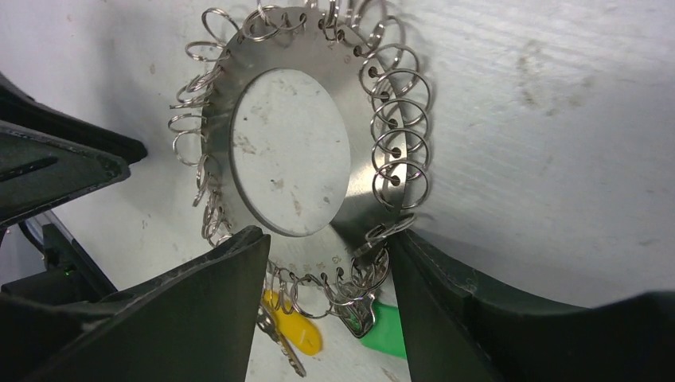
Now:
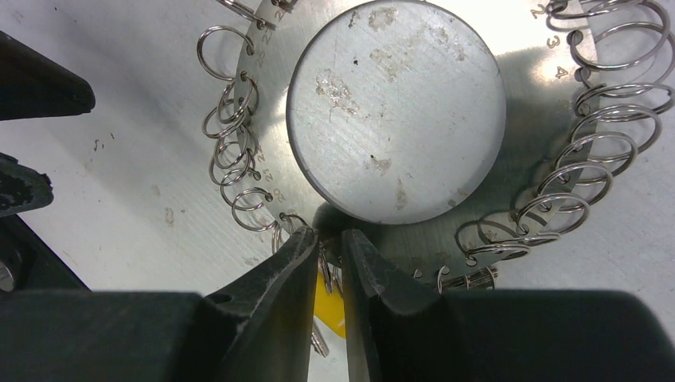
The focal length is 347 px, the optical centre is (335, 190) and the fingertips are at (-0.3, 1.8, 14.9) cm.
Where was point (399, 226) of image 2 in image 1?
[306, 234]
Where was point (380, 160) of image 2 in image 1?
[277, 181]
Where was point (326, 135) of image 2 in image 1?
[245, 174]
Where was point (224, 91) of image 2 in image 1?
[196, 171]
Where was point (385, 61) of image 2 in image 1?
[259, 112]
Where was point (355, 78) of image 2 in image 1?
[248, 129]
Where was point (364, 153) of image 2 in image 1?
[267, 179]
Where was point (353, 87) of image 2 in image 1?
[249, 136]
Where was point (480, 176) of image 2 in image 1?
[335, 171]
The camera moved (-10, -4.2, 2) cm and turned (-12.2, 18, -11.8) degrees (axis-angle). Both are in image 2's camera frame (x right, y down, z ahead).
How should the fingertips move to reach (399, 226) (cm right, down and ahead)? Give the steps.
Match in image 1: (306, 234)
Lens distortion: small
Corrected for the turn = (306, 234) rotated by (12.2, -18, 11.8) degrees = (188, 141)
Parallax in x = 188 - 399 = -211 px
Pixels from centre = 188 - 335 = -147 px
Depth = (focal length * move right - pixels from centre * move ahead) / parallax = (347 * (-10) - (-147) * 2) / (-211) = (-3470 - (-294)) / (-211) = -3176 / (-211) = 15.1 cm
Right of the camera = (x - centre x) * depth / focal length = (399 - 335) * 15.1 / 347 = 2.8 cm
Down from the camera = (y - centre y) * depth / focal length = (226 - 190) * 15.1 / 347 = 1.6 cm
Offset = (right, down, depth) - fingertips = (2.8, 1.6, 15.1) - (-0.3, 1.8, 14.9) = (3.1, -0.2, 0.2) cm
Between the fingers? maybe
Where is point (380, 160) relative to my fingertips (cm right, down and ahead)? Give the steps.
Match in image 1: (277, 181)
Lens distortion: small
Corrected for the turn = (277, 181) rotated by (12.2, -18, 11.8) degrees = (163, 74)
Parallax in x = 163 - 380 = -217 px
Pixels from centre = 163 - 335 = -172 px
Depth = (focal length * move right - pixels from centre * move ahead) / parallax = (347 * (-10) - (-172) * 2) / (-217) = (-3470 - (-344)) / (-217) = -3126 / (-217) = 14.4 cm
Right of the camera = (x - centre x) * depth / focal length = (380 - 335) * 14.4 / 347 = 1.9 cm
Down from the camera = (y - centre y) * depth / focal length = (160 - 190) * 14.4 / 347 = -1.2 cm
Offset = (right, down, depth) - fingertips = (1.9, -1.2, 14.4) - (-0.3, 1.8, 14.9) = (2.2, -3.0, -0.5) cm
Between the fingers? no
